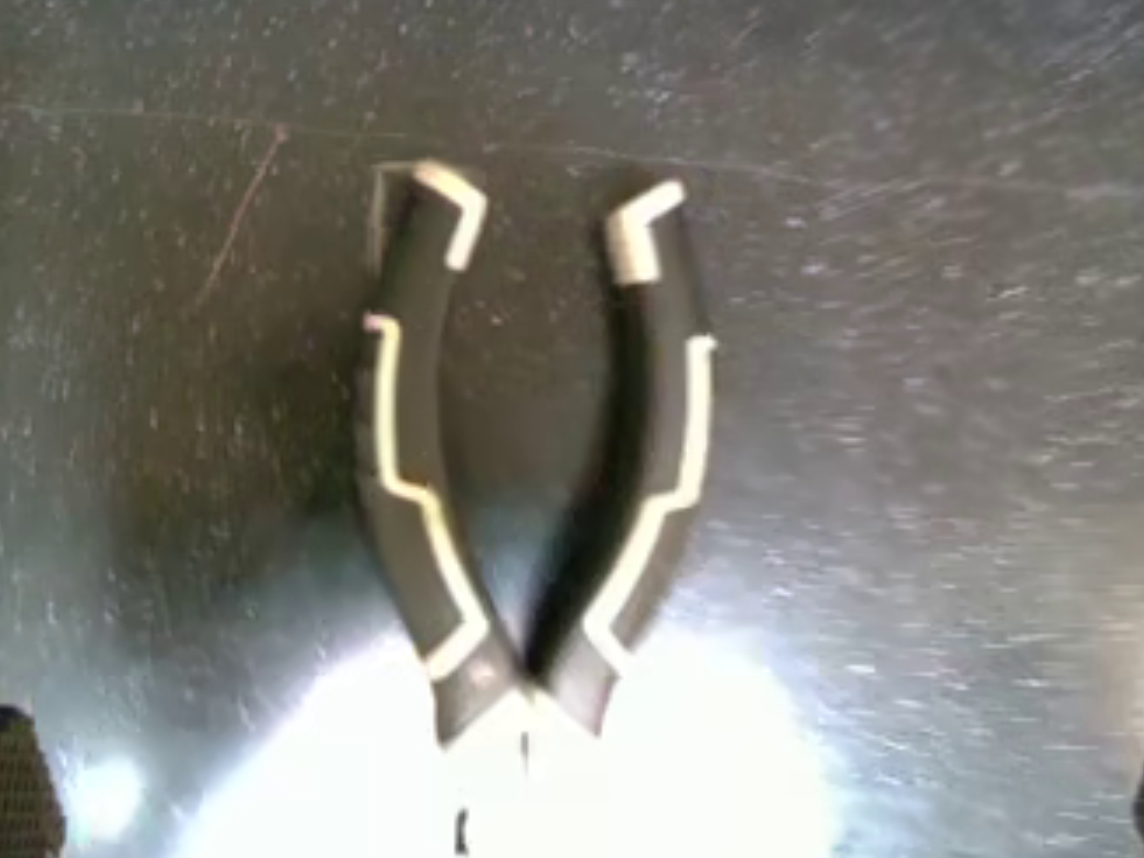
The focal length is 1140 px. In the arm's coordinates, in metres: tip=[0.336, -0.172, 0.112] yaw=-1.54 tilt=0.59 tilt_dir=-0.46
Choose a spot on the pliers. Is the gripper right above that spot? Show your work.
Pliers: at (519, 705)
Spot straight below the gripper: (448, 608)
Gap right in the picture ≈ 0.013 m
Gap up in the picture ≈ -0.017 m
Picture right, in the arm's axes = (cos(yaw), sin(yaw)) = (cos(-1.54), sin(-1.54)) = (0.031, -1.000)
Picture up, in the arm's axes = (-sin(yaw), cos(yaw)) = (1.000, 0.031)
Move = gap right × picture right + gap up × picture up = 0.013 × (0.031, -1.000) + (-0.017) × (1.000, 0.031) = (-0.017, -0.014) m
New position = tip + move = (0.336, -0.172) + (-0.017, -0.014) = (0.319, -0.186) m
Length of the move = √((-0.017)² + (-0.014)²) = 0.022 m
Lined up (within 0.02 m)? 0.022 ≥ 0.02, so no
